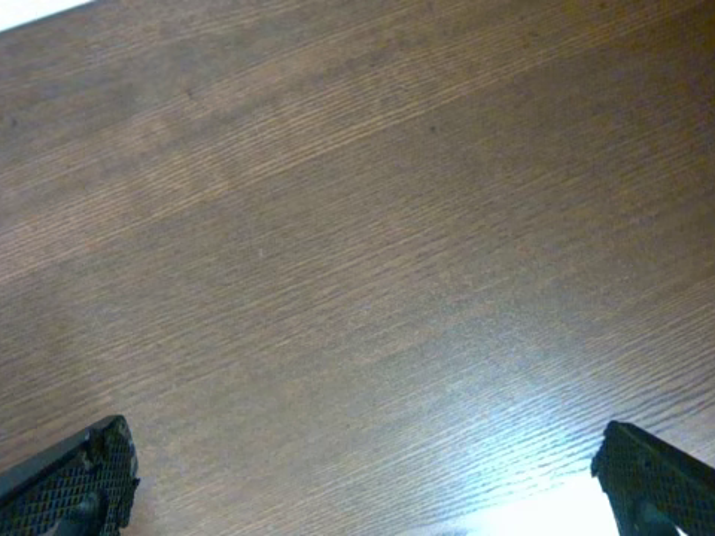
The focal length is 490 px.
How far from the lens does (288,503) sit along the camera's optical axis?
0.313 meters

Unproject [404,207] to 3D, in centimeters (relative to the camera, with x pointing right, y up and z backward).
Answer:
(3.2, 4.1, -32.7)

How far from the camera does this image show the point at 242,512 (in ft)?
1.021

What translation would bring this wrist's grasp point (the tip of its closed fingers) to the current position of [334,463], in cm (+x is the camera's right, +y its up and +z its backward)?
(-1.7, -9.4, -22.2)

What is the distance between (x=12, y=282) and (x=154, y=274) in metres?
0.088

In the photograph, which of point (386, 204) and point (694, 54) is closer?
point (386, 204)

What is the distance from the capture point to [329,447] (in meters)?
0.317

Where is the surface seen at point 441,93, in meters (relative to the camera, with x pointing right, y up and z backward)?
(0.058, 0.121, -0.333)

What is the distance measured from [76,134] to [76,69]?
0.044m

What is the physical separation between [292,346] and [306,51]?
19.9 cm

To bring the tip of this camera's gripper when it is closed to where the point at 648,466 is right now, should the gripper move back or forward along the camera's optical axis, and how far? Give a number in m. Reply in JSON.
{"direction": "back", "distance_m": 0.017}

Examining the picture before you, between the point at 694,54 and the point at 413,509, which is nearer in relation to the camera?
the point at 413,509

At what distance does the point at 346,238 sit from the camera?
1.062 feet

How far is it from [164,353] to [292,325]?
0.084 meters

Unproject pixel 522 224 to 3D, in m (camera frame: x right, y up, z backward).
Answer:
(0.114, 0.031, -0.333)

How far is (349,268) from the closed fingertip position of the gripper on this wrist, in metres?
0.231

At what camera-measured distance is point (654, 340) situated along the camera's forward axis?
0.336m

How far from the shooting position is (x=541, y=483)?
0.326 m

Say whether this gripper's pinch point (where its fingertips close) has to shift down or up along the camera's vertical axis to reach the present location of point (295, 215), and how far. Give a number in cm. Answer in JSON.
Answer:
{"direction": "up", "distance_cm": 7.0}

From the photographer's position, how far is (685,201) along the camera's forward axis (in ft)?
1.122

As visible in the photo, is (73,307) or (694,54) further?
(694,54)

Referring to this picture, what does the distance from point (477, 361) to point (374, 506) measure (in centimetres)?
11.8

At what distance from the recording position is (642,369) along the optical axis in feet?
1.096

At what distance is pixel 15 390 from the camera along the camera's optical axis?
1.002 ft

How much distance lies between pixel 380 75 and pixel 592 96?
0.153 meters
